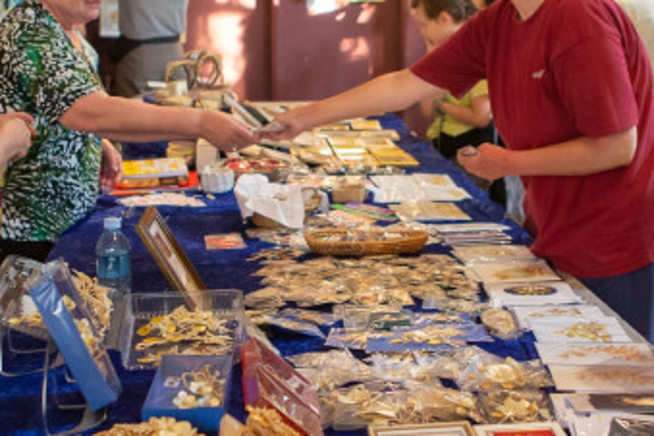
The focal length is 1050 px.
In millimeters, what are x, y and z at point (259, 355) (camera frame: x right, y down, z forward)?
(-127, 260, 2007)

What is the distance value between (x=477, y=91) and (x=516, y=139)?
6.70ft

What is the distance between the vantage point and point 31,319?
82.9 inches

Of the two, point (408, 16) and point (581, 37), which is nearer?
point (581, 37)

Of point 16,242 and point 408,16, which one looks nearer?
point 16,242

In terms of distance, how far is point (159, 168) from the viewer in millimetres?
4138

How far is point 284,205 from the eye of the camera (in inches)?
131

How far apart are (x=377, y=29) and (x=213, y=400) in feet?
22.3

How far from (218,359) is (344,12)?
21.5 ft

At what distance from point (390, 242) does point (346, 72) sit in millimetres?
5606

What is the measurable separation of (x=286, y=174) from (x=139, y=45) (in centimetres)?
327

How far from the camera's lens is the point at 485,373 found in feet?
7.01

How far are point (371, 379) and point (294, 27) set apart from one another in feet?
21.2

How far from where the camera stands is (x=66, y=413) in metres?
1.95

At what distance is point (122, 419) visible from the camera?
191cm

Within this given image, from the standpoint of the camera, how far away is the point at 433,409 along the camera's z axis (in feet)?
6.48

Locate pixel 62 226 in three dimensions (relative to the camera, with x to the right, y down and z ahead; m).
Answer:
(-0.81, 0.03, 3.27)

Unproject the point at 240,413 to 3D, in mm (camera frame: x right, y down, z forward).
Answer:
(-158, 358, 1948)

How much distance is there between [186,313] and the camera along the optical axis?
2373 mm

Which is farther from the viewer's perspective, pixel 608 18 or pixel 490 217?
pixel 490 217

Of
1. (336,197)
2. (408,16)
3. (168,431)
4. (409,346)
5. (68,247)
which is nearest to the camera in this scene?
(168,431)

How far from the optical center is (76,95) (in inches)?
120

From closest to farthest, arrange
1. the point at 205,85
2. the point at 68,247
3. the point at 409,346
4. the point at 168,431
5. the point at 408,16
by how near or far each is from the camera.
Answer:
the point at 168,431 → the point at 409,346 → the point at 68,247 → the point at 205,85 → the point at 408,16
